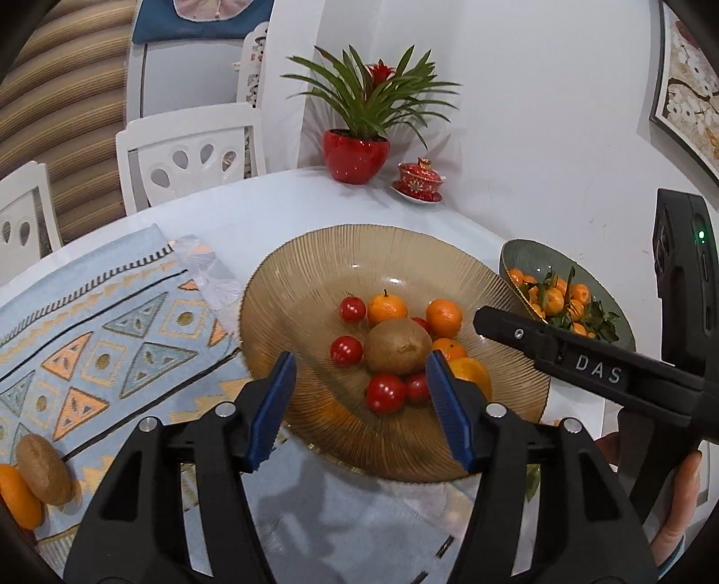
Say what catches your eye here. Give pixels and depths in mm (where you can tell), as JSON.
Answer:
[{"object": "red plant pot", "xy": [356, 156], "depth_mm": 551}, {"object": "patterned blue cloth", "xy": [103, 324]}, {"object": "brown fuzzy kiwi", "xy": [397, 346], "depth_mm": 216}, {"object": "saucer", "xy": [427, 198], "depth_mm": 570}, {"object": "amber ribbed glass bowl", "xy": [314, 252]}]

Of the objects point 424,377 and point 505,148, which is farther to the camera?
point 505,148

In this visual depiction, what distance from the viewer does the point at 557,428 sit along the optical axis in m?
0.062

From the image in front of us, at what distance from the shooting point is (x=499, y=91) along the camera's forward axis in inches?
16.74

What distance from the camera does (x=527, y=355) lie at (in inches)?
4.69

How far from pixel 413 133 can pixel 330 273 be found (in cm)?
51.5

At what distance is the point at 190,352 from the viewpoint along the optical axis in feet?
0.682

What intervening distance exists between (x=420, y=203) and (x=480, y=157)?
0.181 metres

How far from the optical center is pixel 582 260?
1.509ft

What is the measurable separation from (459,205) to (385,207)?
0.656 feet

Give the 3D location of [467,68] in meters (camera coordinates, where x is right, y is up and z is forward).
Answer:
(0.241, 0.491, 0.442)

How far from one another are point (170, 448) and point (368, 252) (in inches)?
10.94

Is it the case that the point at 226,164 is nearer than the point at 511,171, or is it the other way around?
the point at 511,171

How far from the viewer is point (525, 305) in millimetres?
257

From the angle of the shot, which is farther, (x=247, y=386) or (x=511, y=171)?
(x=511, y=171)

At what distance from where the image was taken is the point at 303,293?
271 millimetres

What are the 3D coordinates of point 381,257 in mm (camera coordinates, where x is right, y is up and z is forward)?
(25, 36, 317)

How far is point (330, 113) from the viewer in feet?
1.994
